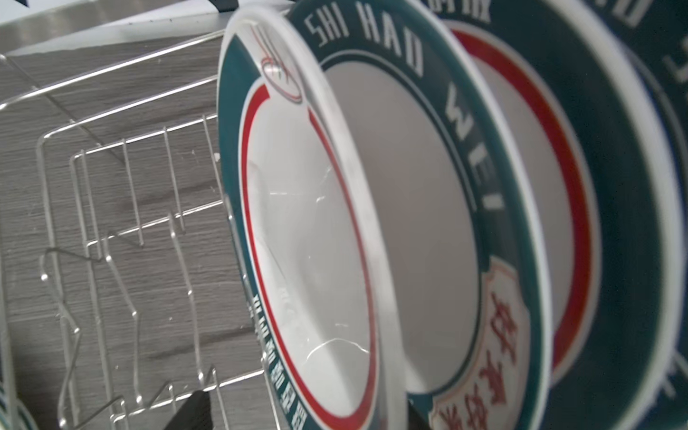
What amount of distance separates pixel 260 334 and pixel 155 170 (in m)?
0.15

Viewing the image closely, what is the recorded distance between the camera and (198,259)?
0.23 meters

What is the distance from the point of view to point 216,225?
0.772 feet

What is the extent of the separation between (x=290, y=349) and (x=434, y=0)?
0.15 m

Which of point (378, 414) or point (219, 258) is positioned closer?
point (378, 414)

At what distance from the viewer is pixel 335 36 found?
108mm

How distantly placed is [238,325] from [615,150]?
0.717ft

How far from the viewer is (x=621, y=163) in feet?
0.24

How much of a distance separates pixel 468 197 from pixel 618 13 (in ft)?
0.20

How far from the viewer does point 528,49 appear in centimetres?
8.7

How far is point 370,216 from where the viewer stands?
0.208 ft

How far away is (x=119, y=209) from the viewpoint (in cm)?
22.9

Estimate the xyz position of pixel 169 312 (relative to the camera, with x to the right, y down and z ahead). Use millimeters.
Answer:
(-130, 68, 219)

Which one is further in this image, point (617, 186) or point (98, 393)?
point (98, 393)

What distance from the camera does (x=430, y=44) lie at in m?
0.08

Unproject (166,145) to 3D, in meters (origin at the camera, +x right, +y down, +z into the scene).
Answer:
(-0.145, -0.053, 0.242)

